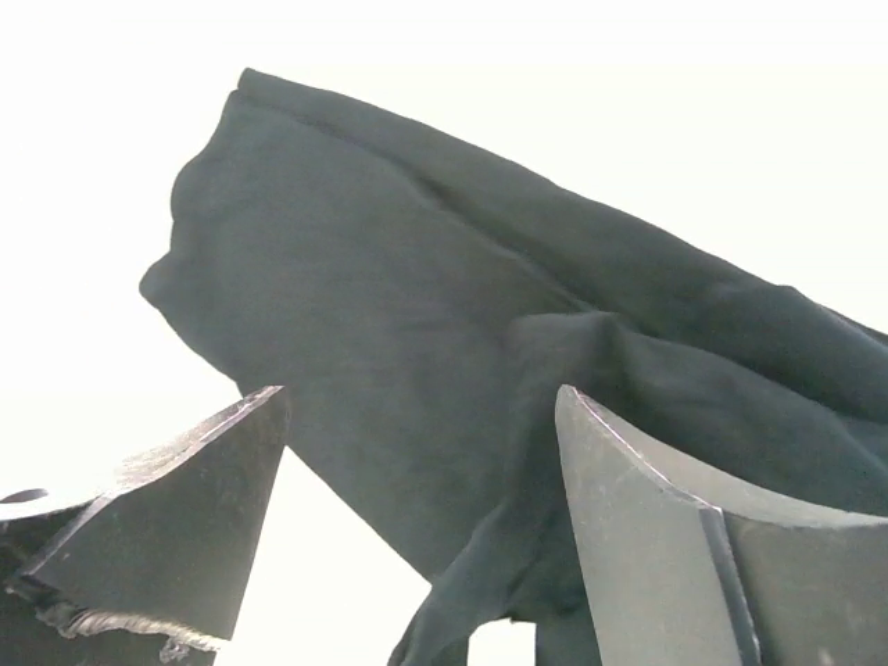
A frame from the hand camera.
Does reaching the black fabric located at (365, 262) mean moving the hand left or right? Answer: Left, I think.
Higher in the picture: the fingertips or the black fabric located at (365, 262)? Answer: The black fabric located at (365, 262) is higher in the picture.
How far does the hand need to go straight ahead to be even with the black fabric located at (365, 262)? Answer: 14.1 cm forward.
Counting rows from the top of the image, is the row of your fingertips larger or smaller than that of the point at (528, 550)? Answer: The row number is smaller for the fingertips.
